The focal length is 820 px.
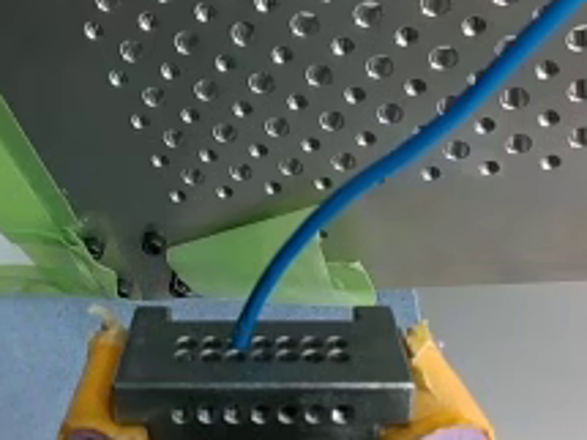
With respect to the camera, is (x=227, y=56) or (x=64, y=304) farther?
(x=64, y=304)

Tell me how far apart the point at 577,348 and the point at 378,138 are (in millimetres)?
252

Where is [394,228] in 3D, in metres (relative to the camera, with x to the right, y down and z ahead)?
(0.040, 0.003, 0.332)

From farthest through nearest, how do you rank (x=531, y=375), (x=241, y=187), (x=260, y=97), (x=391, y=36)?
1. (x=531, y=375)
2. (x=241, y=187)
3. (x=260, y=97)
4. (x=391, y=36)

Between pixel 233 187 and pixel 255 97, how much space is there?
1.92 inches

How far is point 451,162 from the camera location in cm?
30.1

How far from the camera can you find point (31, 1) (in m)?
0.269

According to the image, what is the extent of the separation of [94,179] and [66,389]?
191 millimetres

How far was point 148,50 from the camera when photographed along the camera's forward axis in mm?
279

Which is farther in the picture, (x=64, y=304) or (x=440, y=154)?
(x=64, y=304)

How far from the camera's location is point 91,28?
27.8 cm

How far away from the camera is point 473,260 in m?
0.340

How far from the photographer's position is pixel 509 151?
29.3 centimetres

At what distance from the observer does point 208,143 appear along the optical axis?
30.8 centimetres

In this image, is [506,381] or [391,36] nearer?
[391,36]

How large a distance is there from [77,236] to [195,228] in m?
0.057

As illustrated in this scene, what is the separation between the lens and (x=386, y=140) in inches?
11.63

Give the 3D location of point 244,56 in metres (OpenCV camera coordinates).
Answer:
(-0.016, -0.055, 0.275)

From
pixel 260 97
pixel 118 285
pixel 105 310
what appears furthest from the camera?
pixel 105 310

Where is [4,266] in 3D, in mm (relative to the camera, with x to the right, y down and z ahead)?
(-144, 23, 403)

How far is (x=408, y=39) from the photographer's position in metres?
0.266

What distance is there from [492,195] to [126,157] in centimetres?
14.0

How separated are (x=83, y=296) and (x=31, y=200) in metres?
0.077
